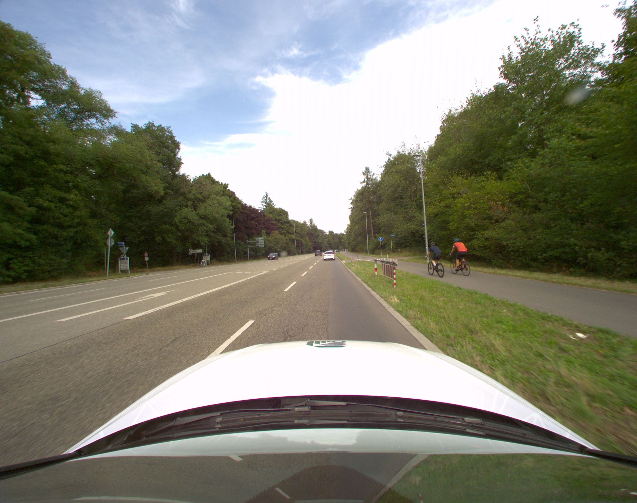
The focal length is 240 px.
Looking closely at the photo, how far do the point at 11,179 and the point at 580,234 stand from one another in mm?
31235

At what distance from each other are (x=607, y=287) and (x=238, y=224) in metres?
53.3

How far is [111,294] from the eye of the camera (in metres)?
10.2

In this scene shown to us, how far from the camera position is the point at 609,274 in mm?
7503

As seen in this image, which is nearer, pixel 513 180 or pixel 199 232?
pixel 513 180

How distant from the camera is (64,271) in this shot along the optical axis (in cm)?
1834

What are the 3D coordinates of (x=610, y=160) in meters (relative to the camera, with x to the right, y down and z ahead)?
(8.08, -2.49, 6.71)

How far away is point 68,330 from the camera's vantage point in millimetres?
5159

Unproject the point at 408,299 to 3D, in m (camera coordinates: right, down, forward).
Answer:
(2.55, 1.45, 7.09)

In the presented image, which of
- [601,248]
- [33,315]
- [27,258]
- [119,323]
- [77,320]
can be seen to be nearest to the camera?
[119,323]

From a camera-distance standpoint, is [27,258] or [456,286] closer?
[456,286]

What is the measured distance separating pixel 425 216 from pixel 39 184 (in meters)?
30.5

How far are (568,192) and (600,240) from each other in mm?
2516

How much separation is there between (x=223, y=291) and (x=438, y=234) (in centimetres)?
1656

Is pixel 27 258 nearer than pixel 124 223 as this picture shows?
Yes

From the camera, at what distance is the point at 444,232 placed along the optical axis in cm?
1789

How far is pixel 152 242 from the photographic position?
3456 cm

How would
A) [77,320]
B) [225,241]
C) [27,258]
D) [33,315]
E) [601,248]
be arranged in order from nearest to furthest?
[77,320]
[33,315]
[601,248]
[27,258]
[225,241]

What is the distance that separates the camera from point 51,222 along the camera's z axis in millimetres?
16884

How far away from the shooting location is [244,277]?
15.6m

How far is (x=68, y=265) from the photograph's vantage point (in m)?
19.6

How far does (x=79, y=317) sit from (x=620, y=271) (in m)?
15.7

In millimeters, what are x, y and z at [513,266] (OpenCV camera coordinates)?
(9019, 774, 11300)
